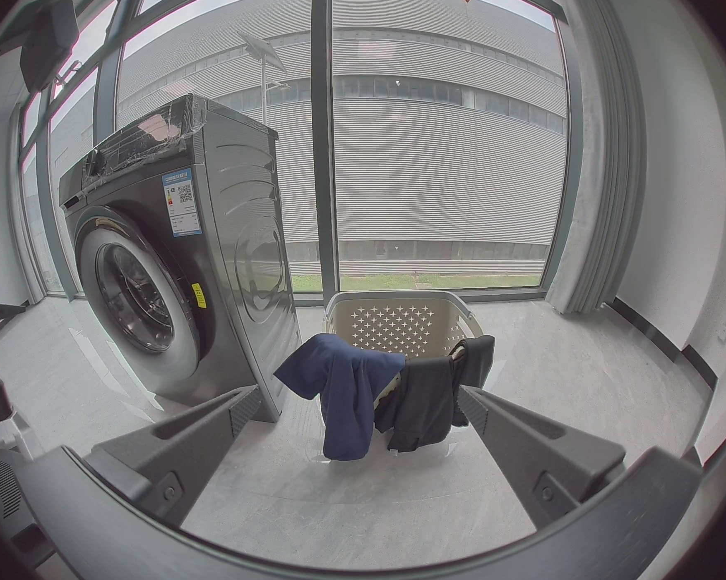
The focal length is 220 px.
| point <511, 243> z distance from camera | 115.5 cm |
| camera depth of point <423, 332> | 69.7 cm |
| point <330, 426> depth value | 42.7 cm |
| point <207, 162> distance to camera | 26.9 cm |
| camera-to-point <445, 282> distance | 126.5 cm |
